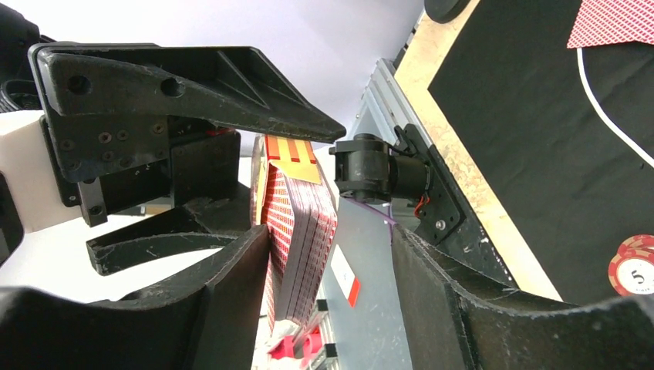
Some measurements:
does the gripper need to shift left to line up with the red chip at (632,264)
Return a boolean.
false

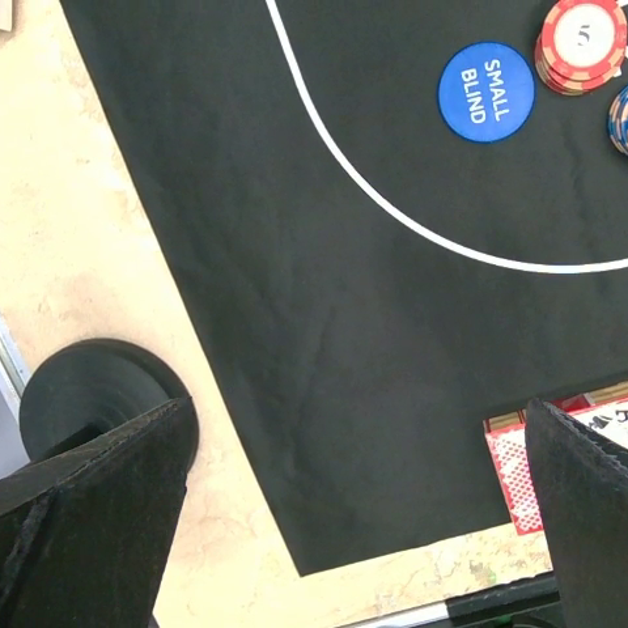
does the gripper need to shift left to line up with the blue chip at (486,84)
Return a boolean.
false

